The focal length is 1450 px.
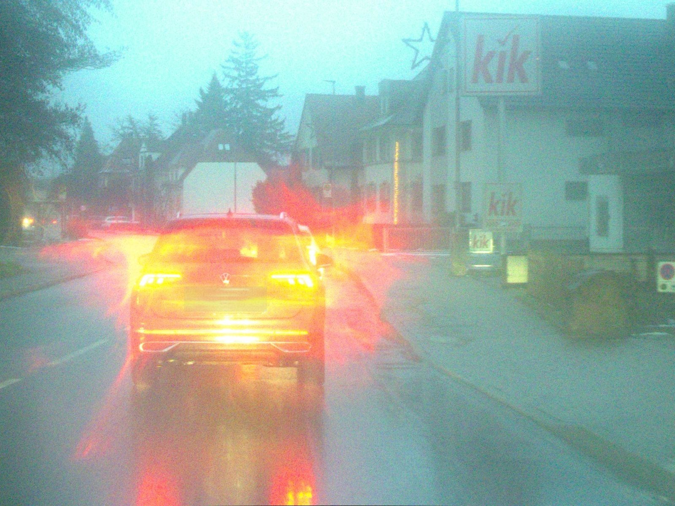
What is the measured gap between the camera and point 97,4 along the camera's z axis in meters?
28.0

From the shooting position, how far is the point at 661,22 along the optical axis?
69929 millimetres

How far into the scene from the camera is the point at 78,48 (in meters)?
27.5

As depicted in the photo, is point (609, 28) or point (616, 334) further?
point (609, 28)

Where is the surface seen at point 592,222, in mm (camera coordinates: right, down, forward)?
(11342, -1371, 64510)

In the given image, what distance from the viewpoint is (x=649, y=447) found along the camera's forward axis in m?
9.16

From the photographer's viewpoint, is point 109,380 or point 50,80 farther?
point 50,80

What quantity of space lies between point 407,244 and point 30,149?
29.8m

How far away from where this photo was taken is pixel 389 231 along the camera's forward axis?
63.4 meters

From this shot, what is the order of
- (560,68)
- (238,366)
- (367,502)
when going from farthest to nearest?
(560,68)
(238,366)
(367,502)

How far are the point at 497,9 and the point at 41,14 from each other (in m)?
13.2

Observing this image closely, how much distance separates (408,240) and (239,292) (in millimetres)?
50849

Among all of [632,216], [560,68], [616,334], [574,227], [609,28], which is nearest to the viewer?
[616,334]

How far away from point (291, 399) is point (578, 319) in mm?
6944

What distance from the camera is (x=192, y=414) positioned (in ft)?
40.5

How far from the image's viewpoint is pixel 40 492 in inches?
323

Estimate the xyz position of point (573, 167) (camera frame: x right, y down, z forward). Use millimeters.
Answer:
(10486, -3794, 64289)

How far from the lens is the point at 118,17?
28.4 m

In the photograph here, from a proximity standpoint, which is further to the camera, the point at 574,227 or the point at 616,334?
the point at 574,227

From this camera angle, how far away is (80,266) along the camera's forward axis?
12.5 meters

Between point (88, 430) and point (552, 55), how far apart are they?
25932 mm

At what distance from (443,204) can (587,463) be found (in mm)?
63063

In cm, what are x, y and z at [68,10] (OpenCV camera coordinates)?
(-504, -453, 2703)
